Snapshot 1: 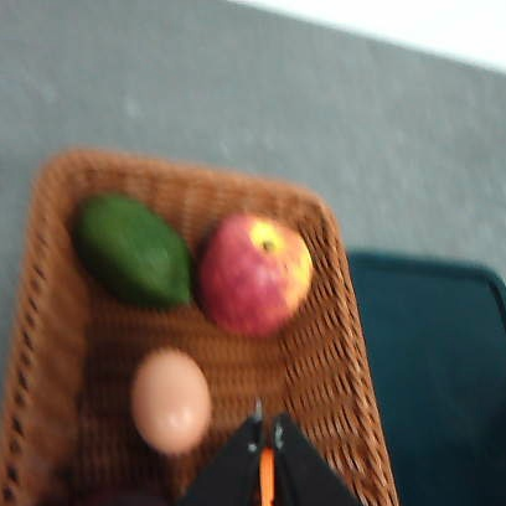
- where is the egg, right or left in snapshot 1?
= left
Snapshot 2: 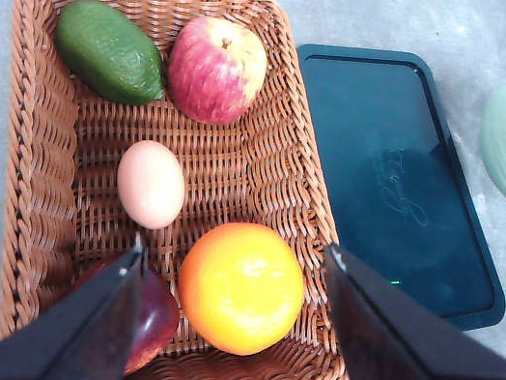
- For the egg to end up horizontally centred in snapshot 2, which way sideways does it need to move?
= right
